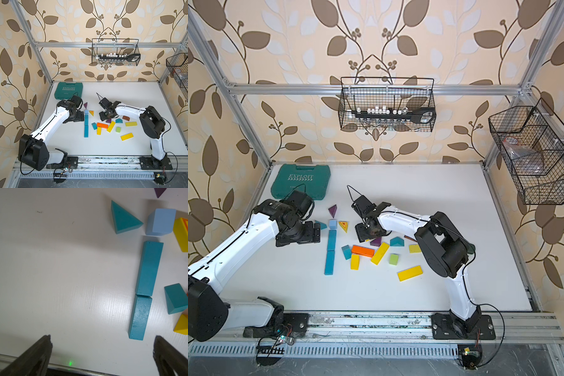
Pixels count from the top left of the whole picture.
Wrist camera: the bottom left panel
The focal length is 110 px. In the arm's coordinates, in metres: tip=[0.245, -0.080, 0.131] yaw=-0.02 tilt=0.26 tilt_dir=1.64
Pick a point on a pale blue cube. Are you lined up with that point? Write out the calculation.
Pale blue cube: at (161, 221)
Where the gripper would land: (103, 294)
Gap right in the picture: about 0.086 m
Gap up in the picture: about 0.119 m
Picture right, in the arm's axes = (cos(yaw), sin(yaw)) = (cos(-0.02), sin(-0.02)) = (1.000, -0.020)
Picture up, in the arm's axes = (-sin(yaw), cos(yaw)) = (0.020, 1.000)
Move = gap right * picture right + gap up * picture up = 0.086 * (1.000, -0.020) + 0.119 * (0.020, 1.000) = (0.088, 0.117) m
Goal = tip + move = (0.245, -0.080) + (0.088, 0.117) = (0.333, 0.037) m
Length of the move = sqrt(0.088^2 + 0.117^2) = 0.146 m
Lined up (within 0.02 m)? 0.146 >= 0.02, so no
